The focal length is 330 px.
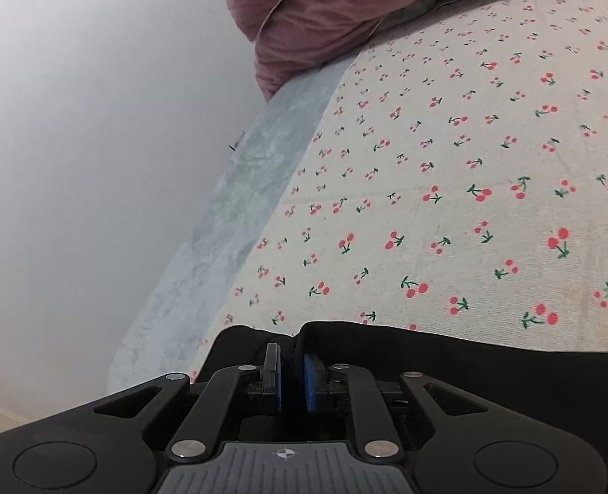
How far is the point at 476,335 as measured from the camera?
16.8 cm

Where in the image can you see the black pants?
[461, 351]

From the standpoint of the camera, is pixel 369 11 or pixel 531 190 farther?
pixel 369 11

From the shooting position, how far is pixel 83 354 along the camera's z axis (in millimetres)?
896

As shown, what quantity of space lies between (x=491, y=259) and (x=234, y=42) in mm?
1343

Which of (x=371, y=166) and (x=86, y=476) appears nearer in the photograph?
(x=86, y=476)

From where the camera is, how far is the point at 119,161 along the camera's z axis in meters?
0.947

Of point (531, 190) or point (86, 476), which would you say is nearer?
point (86, 476)

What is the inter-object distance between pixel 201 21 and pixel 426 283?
1.351 m

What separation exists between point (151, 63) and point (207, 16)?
332mm

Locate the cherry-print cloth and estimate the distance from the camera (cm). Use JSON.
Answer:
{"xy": [461, 182], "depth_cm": 22.4}

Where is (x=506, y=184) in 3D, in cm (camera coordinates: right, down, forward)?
(14.2, -4.6, 19.5)

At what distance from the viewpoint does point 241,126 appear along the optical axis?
47.75 inches

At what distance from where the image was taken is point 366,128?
1.138ft

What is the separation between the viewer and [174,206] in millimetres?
1090

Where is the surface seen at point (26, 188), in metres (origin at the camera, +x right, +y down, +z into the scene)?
(-0.883, -0.208, 0.757)

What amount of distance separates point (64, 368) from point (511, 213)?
1.251 m

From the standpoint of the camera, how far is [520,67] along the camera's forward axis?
22.1 centimetres

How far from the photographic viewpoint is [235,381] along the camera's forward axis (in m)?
0.080
